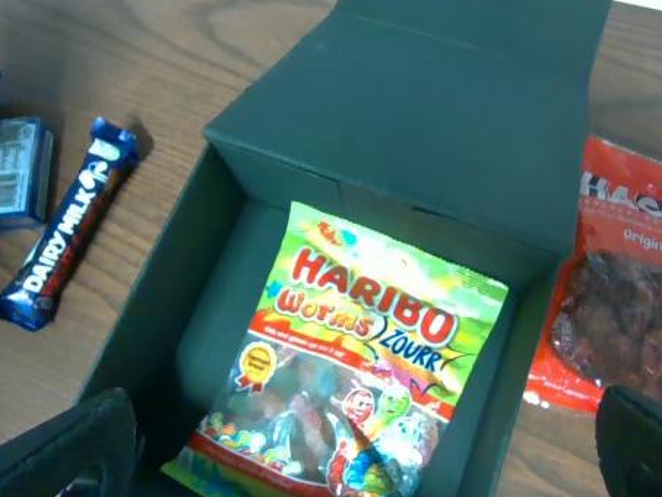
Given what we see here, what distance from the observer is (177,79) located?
1.230 feet

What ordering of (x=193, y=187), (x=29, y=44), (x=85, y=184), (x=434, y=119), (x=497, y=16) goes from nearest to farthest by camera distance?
(x=193, y=187) < (x=434, y=119) < (x=85, y=184) < (x=497, y=16) < (x=29, y=44)

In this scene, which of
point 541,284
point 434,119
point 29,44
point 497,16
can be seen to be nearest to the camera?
point 541,284

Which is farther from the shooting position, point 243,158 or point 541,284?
point 243,158

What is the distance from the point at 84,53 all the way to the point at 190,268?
0.232 metres

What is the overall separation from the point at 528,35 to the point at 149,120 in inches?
11.47

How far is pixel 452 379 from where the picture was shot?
26.9cm

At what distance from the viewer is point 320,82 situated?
0.306 meters

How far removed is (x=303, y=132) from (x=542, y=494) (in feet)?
0.809

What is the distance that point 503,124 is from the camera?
11.22 inches

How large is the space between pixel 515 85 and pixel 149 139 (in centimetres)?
26.7

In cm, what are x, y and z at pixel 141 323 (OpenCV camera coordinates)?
(-10.0, 4.0, 25.5)

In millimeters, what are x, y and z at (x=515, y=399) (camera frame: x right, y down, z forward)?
(86, 71, 215)

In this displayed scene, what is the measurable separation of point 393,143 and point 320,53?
11.0 cm

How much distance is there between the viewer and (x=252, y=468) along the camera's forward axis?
0.853 ft

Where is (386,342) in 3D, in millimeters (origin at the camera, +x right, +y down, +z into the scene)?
(33, 55, 275)

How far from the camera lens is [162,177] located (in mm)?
351

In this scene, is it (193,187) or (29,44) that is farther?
(29,44)

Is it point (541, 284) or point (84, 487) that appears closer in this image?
point (84, 487)

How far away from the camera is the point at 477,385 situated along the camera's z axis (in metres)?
0.275

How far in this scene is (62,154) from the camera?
0.367m

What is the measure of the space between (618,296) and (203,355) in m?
0.252

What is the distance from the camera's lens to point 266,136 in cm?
26.5
